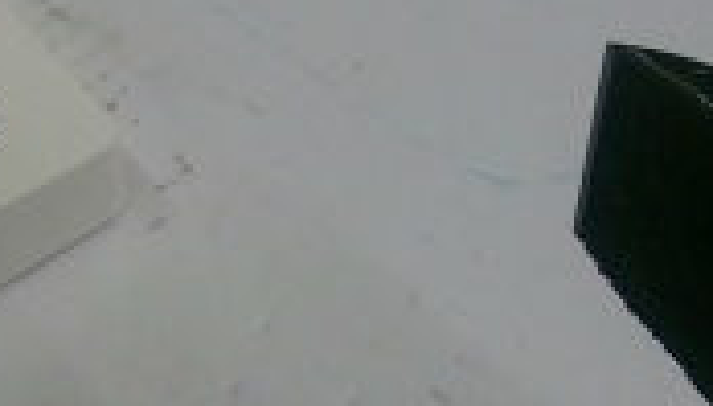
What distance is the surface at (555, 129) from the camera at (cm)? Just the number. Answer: 27.9
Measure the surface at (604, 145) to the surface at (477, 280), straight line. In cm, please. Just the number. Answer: 12.7
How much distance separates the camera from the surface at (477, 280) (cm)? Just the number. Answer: 24.1
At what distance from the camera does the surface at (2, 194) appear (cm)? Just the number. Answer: 19.9
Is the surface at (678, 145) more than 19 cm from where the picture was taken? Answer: No
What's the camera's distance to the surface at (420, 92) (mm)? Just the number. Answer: 282
